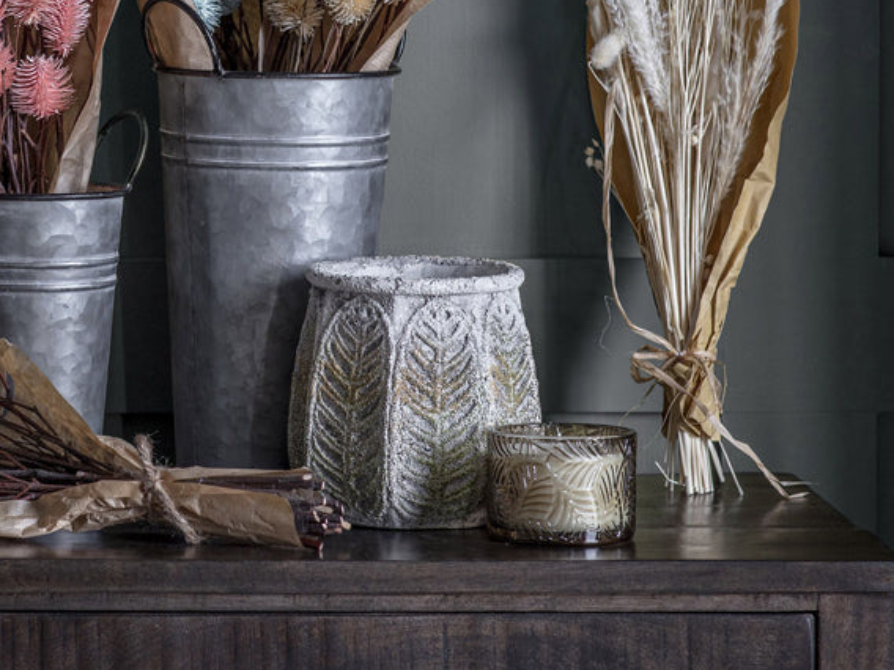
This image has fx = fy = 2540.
Question: What is the longest dimension of the galvanised metal bucket at [257, 236], in feet?
Answer: roughly 0.9 ft

Question: For my lab report, what is the width of the galvanised metal bucket at [257, 236], in feet?
Answer: roughly 0.5 ft

